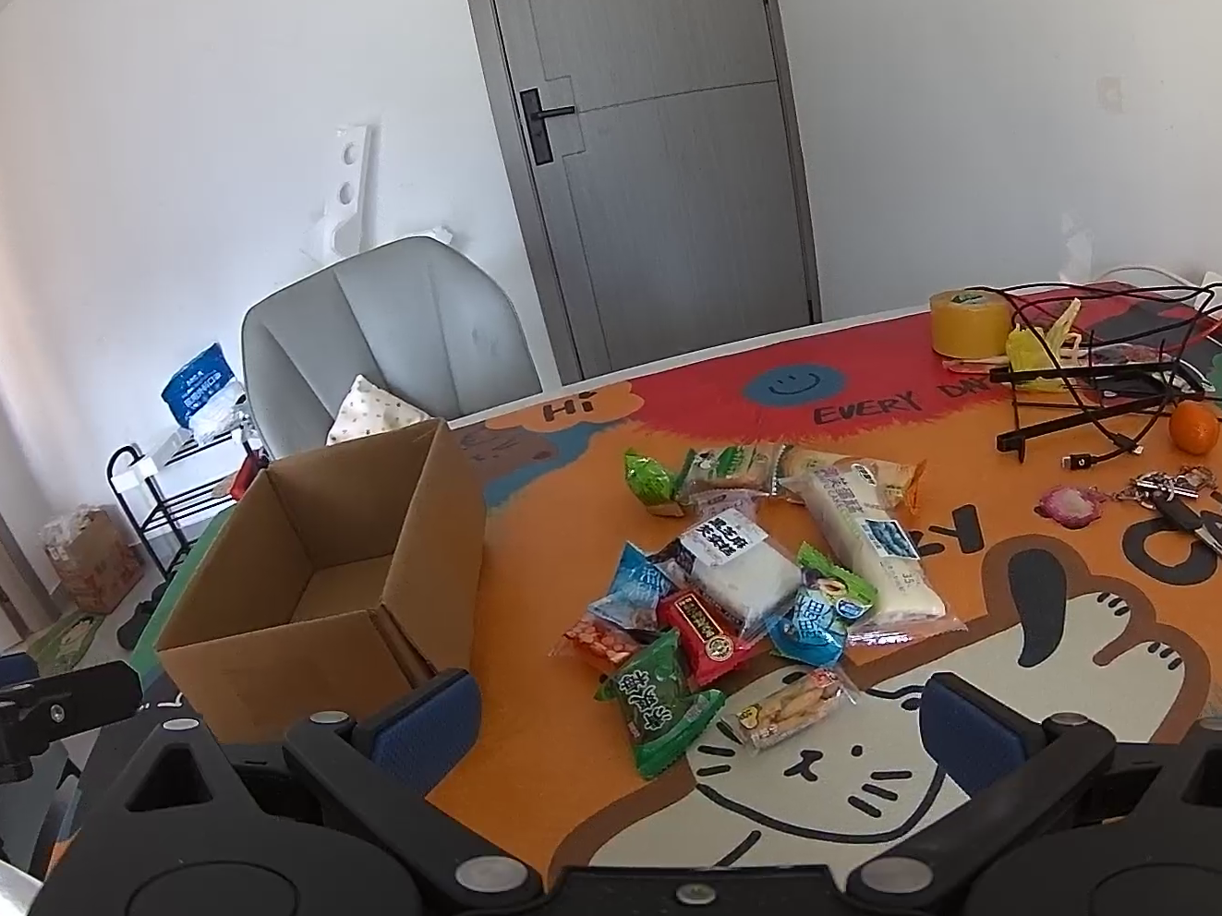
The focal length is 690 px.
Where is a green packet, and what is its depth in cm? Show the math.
Pixel: (663, 716)
Opposite edges: (626, 661), (690, 745)
Size in pixels = √((690 − 626)² + (745 − 661)²) = 106 px
Physical size ≈ 5.0 cm
Depth = focal length × physical size ÷ size in pixels = 690 × 5.0 ÷ 106 = 32.5 cm
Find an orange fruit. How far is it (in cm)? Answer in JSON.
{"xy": [1196, 424], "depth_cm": 41.9}
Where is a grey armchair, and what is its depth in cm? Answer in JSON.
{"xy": [411, 316], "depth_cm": 105.5}
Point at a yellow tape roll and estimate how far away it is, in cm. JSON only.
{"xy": [971, 324], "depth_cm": 60.2}
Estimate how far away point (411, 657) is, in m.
0.308
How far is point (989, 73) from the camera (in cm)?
93.9
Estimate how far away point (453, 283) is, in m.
1.058
